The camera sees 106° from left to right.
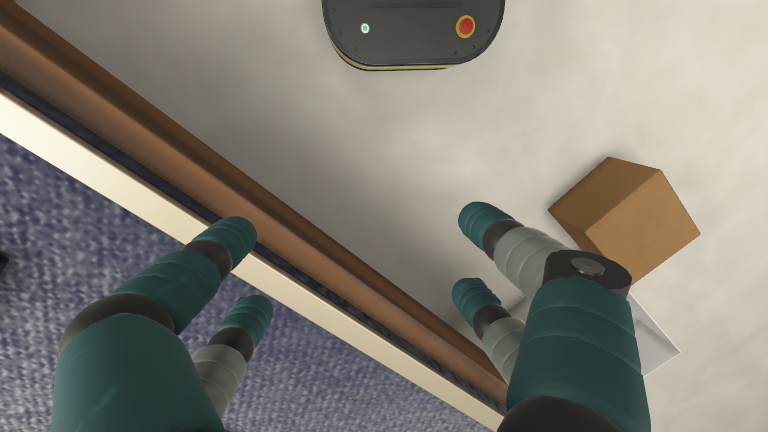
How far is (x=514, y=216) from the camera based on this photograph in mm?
1214

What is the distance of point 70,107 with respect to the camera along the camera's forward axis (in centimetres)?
24.0

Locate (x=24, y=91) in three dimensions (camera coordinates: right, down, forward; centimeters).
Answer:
(-27.6, -9.6, 22.6)

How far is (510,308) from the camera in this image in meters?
1.407

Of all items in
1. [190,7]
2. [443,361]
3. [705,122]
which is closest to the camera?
[443,361]

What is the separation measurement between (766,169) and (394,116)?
1603 millimetres

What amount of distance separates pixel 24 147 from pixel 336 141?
0.837m

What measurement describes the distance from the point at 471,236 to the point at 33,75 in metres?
0.348

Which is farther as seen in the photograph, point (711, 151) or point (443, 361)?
point (711, 151)

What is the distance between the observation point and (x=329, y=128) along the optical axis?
1009 mm

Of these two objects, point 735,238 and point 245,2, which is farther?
point 735,238

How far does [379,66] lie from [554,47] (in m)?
0.654

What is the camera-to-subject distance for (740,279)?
148.3cm

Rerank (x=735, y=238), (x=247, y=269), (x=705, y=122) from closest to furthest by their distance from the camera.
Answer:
1. (x=247, y=269)
2. (x=705, y=122)
3. (x=735, y=238)

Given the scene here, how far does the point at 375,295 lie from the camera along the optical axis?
0.343 metres

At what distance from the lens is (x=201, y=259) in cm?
8.5

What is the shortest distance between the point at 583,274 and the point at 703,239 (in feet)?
6.317

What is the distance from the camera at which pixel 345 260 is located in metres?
0.343

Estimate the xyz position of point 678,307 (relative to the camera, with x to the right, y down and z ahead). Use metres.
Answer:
(1.515, 0.471, 1.517)

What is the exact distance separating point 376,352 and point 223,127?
93.6 cm

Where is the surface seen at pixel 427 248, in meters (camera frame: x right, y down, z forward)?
(0.182, 0.136, 1.233)

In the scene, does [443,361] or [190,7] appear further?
[190,7]

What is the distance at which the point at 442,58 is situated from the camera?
29.04 inches
